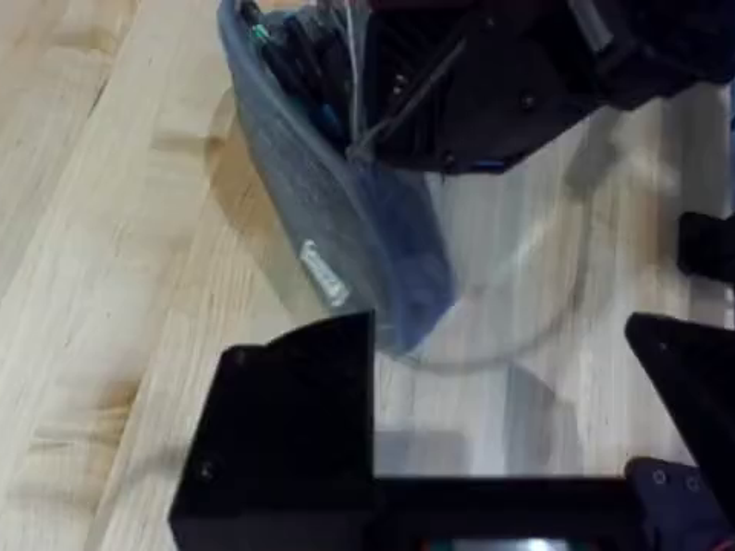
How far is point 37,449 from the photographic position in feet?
0.992

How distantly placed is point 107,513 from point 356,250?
0.191 metres

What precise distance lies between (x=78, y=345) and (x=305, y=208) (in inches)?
5.99

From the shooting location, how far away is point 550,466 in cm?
32.4

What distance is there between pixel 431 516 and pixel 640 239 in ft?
1.131

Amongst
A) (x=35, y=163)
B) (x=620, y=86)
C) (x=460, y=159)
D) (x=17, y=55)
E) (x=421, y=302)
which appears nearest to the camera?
(x=620, y=86)

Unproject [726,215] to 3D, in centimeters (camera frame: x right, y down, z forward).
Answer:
(25.8, -4.4, 39.7)

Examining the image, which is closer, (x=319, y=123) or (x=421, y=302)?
(x=421, y=302)

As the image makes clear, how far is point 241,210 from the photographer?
36.2cm

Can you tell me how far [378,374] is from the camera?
33.3cm

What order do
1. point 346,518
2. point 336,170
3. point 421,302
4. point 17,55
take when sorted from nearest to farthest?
point 346,518, point 336,170, point 421,302, point 17,55

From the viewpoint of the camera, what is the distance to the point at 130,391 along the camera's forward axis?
0.317 m

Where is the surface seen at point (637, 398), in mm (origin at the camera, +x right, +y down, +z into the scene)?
(168, 77, 343)

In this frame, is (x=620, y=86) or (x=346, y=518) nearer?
(x=346, y=518)

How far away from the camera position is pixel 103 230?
34.8 cm

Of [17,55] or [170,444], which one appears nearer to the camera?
[170,444]

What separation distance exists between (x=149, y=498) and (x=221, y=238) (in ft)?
0.508

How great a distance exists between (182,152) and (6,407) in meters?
0.183

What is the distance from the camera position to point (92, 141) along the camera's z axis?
368 mm

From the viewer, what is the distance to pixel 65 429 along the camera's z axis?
12.09 inches

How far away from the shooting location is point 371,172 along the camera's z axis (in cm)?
26.7

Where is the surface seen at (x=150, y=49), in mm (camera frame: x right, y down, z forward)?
(-152, -159, 397)

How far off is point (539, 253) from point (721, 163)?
169 mm
